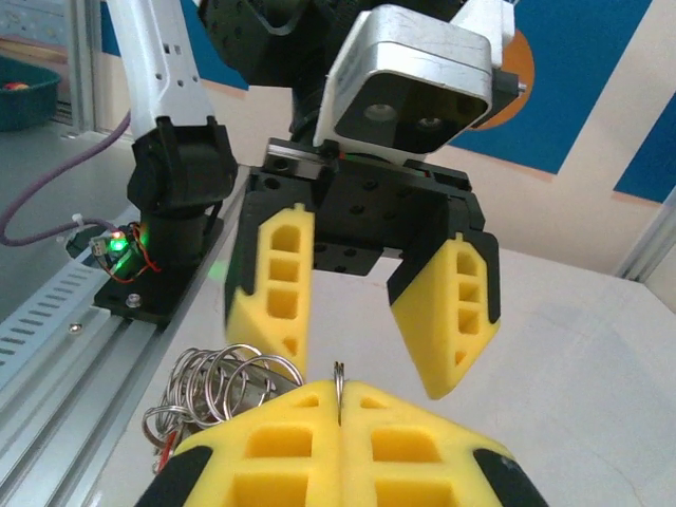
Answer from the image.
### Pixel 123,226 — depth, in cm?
approximately 44.6 centimeters

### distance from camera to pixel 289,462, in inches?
approximately 2.4 inches

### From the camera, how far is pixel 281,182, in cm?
approximately 15.9 centimeters

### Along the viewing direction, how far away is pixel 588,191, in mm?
approximately 721 millimeters

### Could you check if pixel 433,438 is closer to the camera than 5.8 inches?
yes

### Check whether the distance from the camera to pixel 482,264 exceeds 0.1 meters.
yes

